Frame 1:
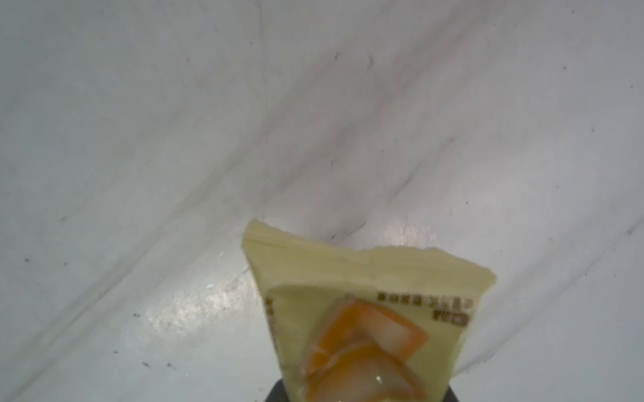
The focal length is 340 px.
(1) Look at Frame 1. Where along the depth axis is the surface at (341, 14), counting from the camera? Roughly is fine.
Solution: roughly 0.10 meters
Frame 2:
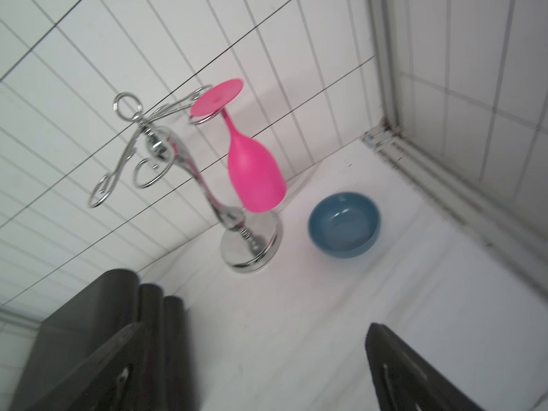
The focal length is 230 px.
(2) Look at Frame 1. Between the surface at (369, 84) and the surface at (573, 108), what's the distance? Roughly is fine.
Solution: roughly 0.08 meters
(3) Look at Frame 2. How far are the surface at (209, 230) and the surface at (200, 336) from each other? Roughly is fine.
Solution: roughly 0.25 meters
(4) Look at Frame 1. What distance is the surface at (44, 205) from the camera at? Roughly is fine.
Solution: roughly 0.12 meters
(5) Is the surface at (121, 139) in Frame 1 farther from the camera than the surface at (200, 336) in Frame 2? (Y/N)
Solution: N
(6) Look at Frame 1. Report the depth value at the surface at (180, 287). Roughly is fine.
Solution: roughly 0.13 meters
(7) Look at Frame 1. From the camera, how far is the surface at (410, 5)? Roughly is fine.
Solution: roughly 0.10 meters
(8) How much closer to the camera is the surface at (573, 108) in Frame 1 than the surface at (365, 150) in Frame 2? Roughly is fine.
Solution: 0.42 meters
